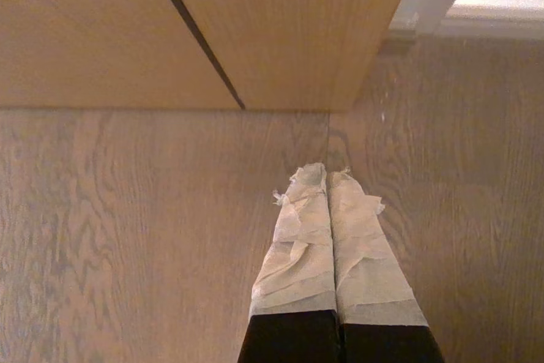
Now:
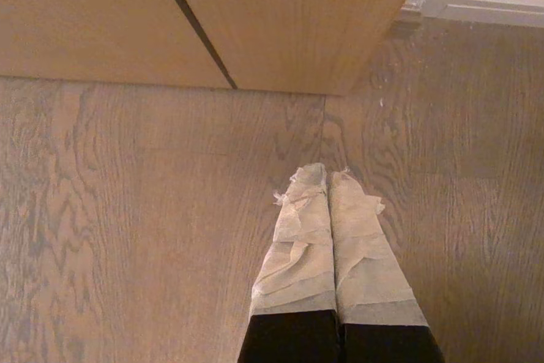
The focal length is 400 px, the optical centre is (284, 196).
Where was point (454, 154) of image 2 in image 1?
[457, 162]
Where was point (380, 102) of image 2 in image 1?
[382, 116]
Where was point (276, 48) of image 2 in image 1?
[280, 66]
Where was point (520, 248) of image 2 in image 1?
[528, 252]
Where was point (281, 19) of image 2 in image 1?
[283, 39]
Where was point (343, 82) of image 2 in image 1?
[345, 98]
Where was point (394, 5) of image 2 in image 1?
[384, 21]
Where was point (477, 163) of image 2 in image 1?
[479, 170]
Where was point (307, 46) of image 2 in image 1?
[308, 64]
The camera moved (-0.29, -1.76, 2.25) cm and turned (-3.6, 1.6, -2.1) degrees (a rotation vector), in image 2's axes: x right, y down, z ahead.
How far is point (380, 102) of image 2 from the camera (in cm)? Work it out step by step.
In image 1: (382, 116)
Lens distortion: small
Without the rotation = (382, 116) rotated by (3.6, -1.6, 2.1) degrees = (375, 94)
Disparity in y = 94 - 102 = -8 px, too small to triangulate
Estimated depth ≈ 56.9 cm
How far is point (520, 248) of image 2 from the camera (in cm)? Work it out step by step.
In image 1: (528, 252)
Lens distortion: small
Without the rotation = (528, 252) rotated by (3.6, -1.6, 2.1) degrees = (510, 234)
Disparity in y = 234 - 248 = -14 px
Pixels from centre = 234 - 196 = 38 px
Depth = (focal length · move down - pixels from centre · move ahead) / disparity = (400 · (-1.76) - 38 · 2.25) / (-14) = (-704 - 85.5) / (-14) = -789.5 / (-14) = 56.4 cm
